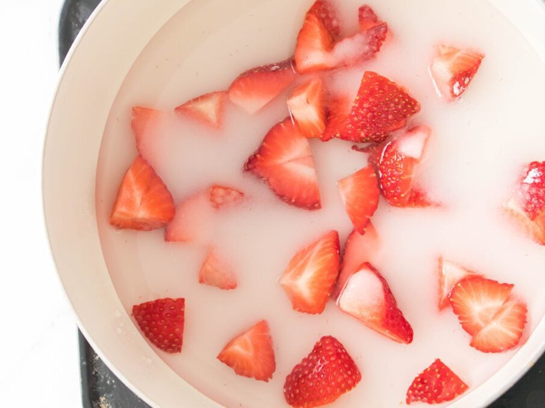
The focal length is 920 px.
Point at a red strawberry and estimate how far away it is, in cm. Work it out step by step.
Pixel: (287, 166)
Edge pixels: (270, 129), (309, 209)
Apparent span = √((309 − 270)² + (209 − 129)²) = 89 px
Actual span ≈ 3.2 cm
Depth = focal length × actual span ÷ apparent span = 920 × 3.2 ÷ 89 = 33.1 cm
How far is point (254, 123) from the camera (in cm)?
33.7
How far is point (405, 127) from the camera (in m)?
0.334
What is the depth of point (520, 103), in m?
0.332
